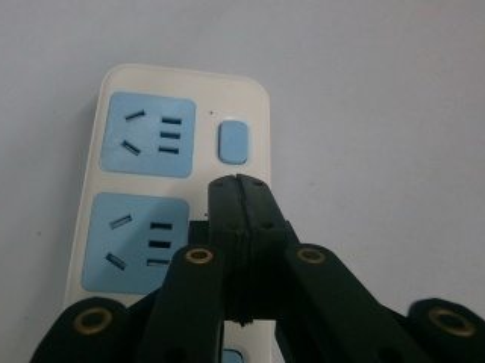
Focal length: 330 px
[request] Suppose the image were accidentally flipped horizontally. Would the blue socket @ (x=138, y=242) then show up to the left or right of the blue switch @ (x=234, y=141)?
[reply] Right
[request] To set a sponge in the same half of the image as the blue socket @ (x=138, y=242), should the robot put it in the right or left half?
[reply] Left
[request] Which of the strip @ (x=178, y=159) or the blue socket @ (x=138, y=242) sits with a smaller gap to the image's upper border?
[reply] The strip
[request] To crop the blue switch @ (x=234, y=141) out of the photo while keeping the blue socket @ (x=138, y=242), which edge should you trim from: top or bottom?
[reply] Top
